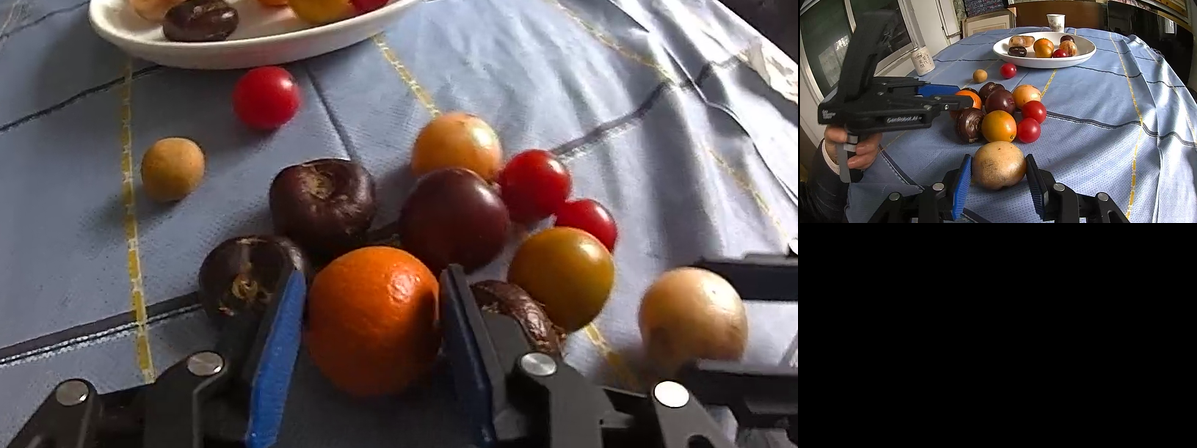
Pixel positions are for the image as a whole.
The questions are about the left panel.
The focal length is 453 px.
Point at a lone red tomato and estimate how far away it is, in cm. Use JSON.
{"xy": [265, 96], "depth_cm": 20.4}
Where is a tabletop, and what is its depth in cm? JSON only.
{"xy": [563, 52], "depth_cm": 27.5}
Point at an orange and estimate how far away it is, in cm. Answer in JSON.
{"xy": [374, 320], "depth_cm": 11.3}
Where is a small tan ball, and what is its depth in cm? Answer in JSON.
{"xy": [172, 169], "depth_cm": 17.8}
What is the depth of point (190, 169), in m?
0.183
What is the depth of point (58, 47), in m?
0.288
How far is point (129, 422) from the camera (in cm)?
6.5
